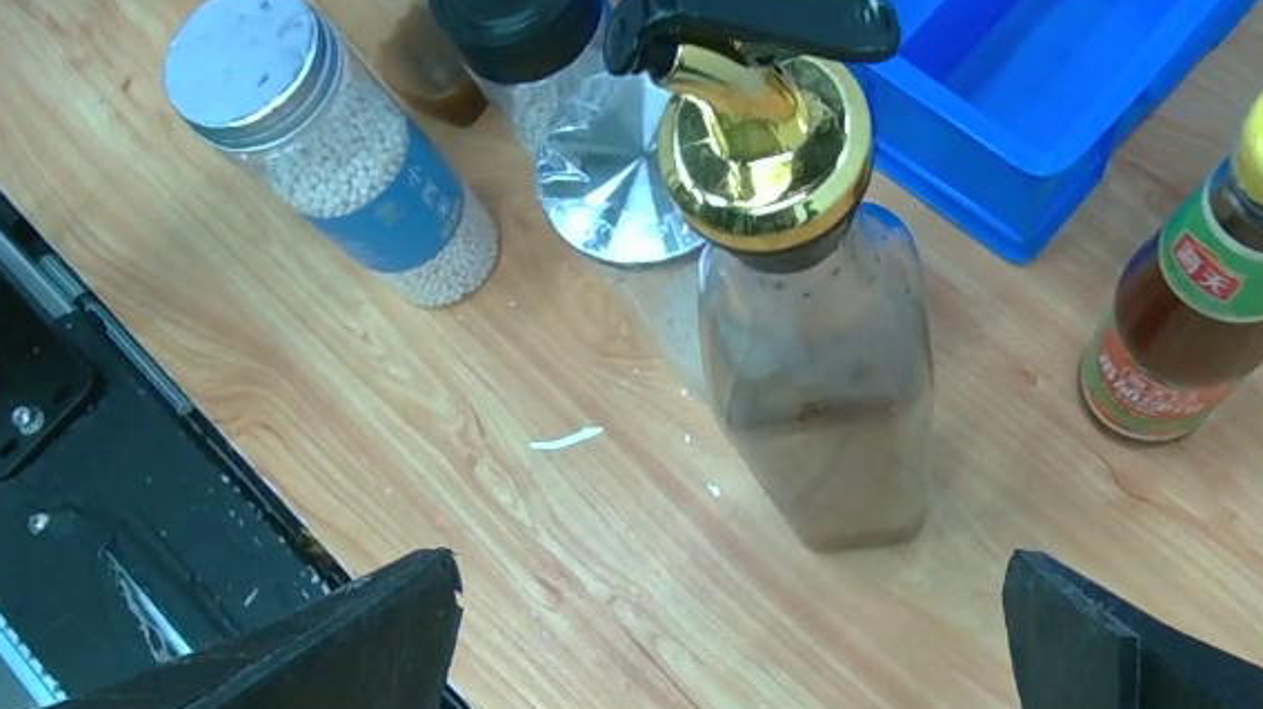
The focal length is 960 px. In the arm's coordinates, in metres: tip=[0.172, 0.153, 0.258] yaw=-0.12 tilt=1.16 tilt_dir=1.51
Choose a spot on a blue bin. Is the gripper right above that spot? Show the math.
Blue bin: at (1066, 14)
Going straight down, the gripper lands at: (832, 671)
Error right in the picture ≈ 0.114 m
Error up in the picture ≈ 0.292 m
Picture right, in the arm's axes = (cos(yaw), sin(yaw)) = (cos(-0.12), sin(-0.12)) = (0.993, -0.120)
Picture up, in the arm's axes = (-sin(yaw), cos(yaw)) = (0.120, 0.993)
Move = error right × picture right + error up × picture up = 0.114 × (0.993, -0.120) + 0.292 × (0.120, 0.993) = (0.148, 0.276) m
Goal = tip + move = (0.172, 0.153) + (0.148, 0.276) = (0.320, 0.429) m
Distance to move = √(0.148² + 0.276²) = 0.313 m
Lined up (within 0.02 m)? 0.313 ≥ 0.02, so no
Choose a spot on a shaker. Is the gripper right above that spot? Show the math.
Shaker: at (272, 92)
Going straight down, the gripper lands at: (832, 671)
Error right in the picture ≈ -0.169 m
Error up in the picture ≈ 0.175 m
Picture right, in the arm's axes = (cos(yaw), sin(yaw)) = (cos(-0.12), sin(-0.12)) = (0.993, -0.120)
Picture up, in the arm's axes = (-sin(yaw), cos(yaw)) = (0.120, 0.993)
Move = error right × picture right + error up × picture up = -0.169 × (0.993, -0.120) + 0.175 × (0.120, 0.993) = (-0.147, 0.194) m
Goal = tip + move = (0.172, 0.153) + (-0.147, 0.194) = (0.025, 0.347) m
Distance to move = √((-0.147)² + 0.194²) = 0.243 m
Lined up (within 0.02 m)? 0.243 ≥ 0.02, so no
